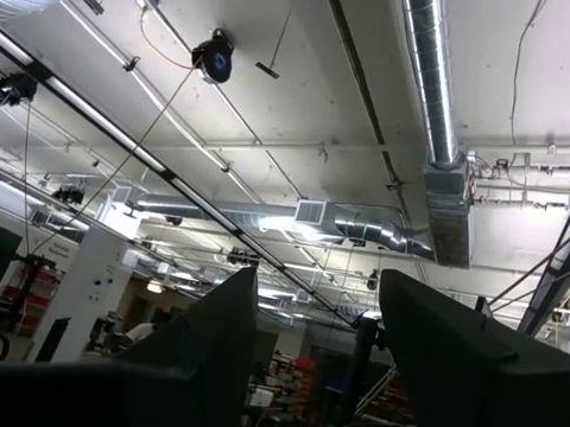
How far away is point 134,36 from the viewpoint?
2.502 m

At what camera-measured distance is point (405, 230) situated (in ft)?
12.143

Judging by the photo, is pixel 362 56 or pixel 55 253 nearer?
pixel 362 56

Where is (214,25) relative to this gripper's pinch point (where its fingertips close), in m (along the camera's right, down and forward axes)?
(-0.434, -1.150, 2.200)

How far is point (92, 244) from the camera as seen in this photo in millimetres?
4442

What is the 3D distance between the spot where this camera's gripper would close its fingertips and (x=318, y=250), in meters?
4.821

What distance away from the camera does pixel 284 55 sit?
236.9cm

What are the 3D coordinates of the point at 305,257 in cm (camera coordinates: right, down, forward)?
(27.0, 57.7, 498.5)

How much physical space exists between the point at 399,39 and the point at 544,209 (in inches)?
72.72

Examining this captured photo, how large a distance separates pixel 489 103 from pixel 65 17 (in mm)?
2741

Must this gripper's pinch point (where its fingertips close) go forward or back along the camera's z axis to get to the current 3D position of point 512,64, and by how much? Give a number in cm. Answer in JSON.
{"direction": "forward", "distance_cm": 187.8}

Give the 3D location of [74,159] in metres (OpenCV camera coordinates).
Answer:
(-2.416, -0.620, 4.398)

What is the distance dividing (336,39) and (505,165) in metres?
1.463

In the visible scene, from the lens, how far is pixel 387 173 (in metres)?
3.156

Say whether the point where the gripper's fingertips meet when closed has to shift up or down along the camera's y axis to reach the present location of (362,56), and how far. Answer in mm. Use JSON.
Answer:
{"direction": "up", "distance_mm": 927}

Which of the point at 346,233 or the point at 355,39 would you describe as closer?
the point at 355,39

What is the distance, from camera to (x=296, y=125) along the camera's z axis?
2.932 m

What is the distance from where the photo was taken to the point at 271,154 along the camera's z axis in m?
3.340

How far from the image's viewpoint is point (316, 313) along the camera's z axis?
192.29 inches

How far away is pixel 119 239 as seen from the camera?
477.7cm

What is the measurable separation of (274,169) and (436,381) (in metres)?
3.499

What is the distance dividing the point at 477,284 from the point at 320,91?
296.3 centimetres

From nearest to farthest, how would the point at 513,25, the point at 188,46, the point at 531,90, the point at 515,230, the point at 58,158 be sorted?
the point at 513,25 → the point at 531,90 → the point at 188,46 → the point at 515,230 → the point at 58,158

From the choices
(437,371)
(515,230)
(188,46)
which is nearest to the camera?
(437,371)

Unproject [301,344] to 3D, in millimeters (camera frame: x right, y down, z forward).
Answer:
(195, 1584, 4622)

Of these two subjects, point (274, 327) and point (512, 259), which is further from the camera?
point (274, 327)

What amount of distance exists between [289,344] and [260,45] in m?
3.469
